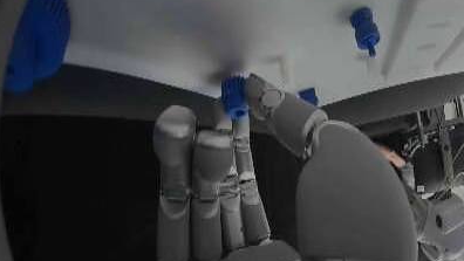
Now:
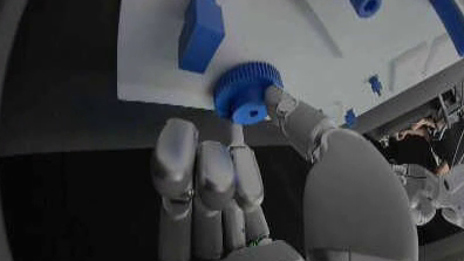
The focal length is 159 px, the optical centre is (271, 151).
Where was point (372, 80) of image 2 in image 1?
[357, 18]
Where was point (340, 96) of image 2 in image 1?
[284, 45]
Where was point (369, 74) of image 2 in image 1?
out of view
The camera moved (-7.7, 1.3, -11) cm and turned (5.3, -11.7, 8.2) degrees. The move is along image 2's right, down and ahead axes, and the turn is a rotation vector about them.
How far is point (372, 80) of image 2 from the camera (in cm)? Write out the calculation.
Match in image 1: (357, 18)
Lens distortion: too large to triangulate
Estimated depth ~ 17.5 cm
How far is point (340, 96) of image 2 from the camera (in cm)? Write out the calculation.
Match in image 1: (284, 45)
Lens distortion: too large to triangulate
Estimated depth ~ 20.9 cm
